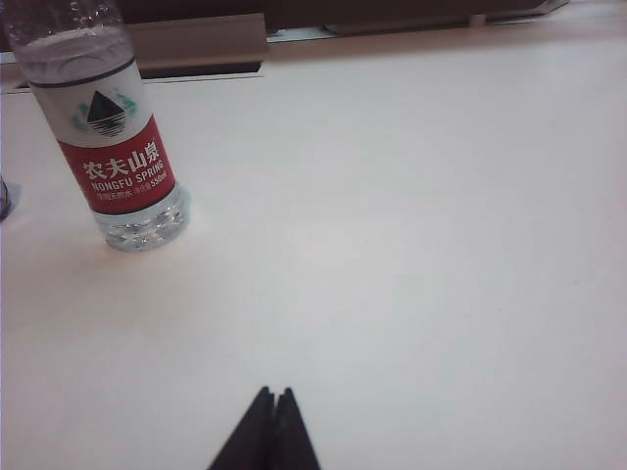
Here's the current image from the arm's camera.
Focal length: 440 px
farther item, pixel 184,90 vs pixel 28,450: Pixel 184,90.
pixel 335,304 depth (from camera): 27.0 cm.
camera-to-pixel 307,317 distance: 26.4 cm.
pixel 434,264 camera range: 28.9 cm.
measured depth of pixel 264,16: 66.1 cm.
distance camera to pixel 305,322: 26.2 cm.
